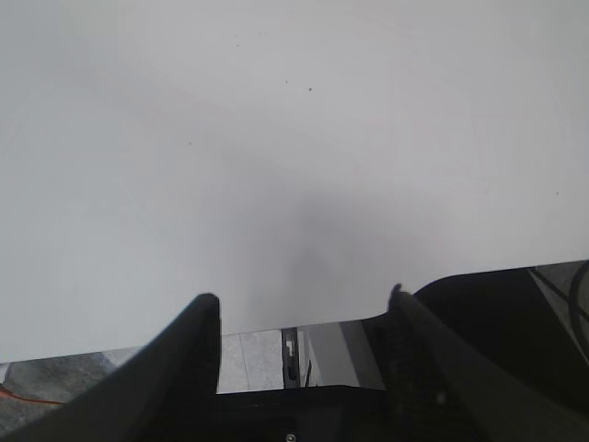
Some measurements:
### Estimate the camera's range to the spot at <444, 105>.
11.2in.

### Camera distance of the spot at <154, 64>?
10.6in.

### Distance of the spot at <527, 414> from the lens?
2.7in.

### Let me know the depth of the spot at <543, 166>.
11.7in.

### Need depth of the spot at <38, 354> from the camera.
12.1in.

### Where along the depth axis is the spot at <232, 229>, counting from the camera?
11.6in.

